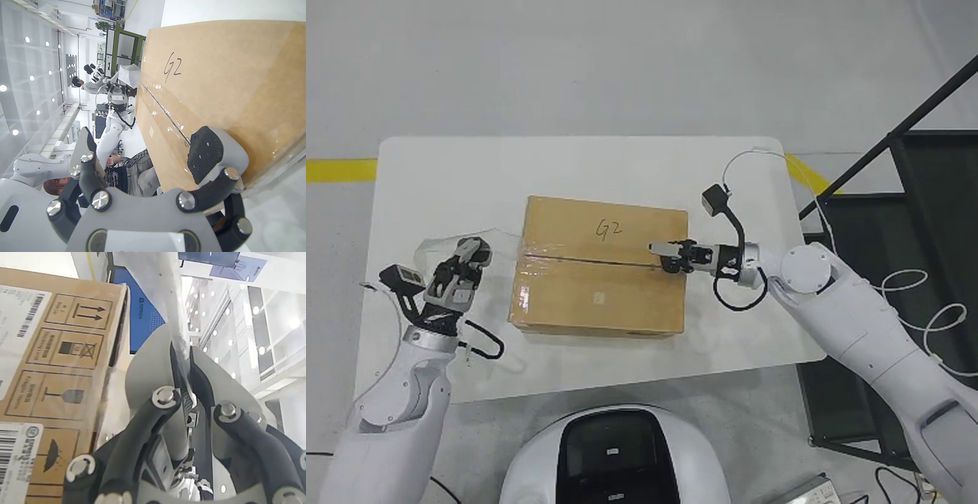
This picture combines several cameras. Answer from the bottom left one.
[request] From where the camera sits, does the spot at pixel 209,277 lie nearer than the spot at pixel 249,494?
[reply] No.
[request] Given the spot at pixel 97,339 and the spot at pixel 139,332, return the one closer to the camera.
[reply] The spot at pixel 97,339.
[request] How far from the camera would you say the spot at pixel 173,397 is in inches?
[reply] 3.8 inches.
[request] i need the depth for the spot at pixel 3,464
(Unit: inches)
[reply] 6.2 inches.
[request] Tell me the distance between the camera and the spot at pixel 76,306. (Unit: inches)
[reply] 8.4 inches.
